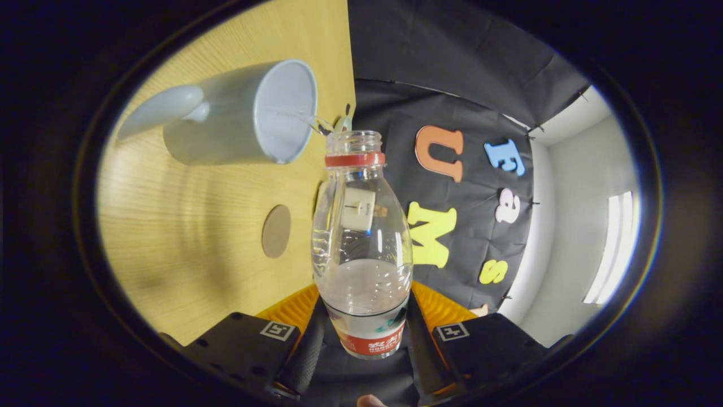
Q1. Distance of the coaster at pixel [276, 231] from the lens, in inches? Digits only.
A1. 14.1

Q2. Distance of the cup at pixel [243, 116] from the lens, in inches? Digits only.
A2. 3.0

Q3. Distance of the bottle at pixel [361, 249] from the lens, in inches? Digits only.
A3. 3.6

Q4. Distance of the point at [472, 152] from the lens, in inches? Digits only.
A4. 35.8

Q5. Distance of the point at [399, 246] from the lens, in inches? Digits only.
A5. 3.8

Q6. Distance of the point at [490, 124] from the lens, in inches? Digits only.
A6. 35.8

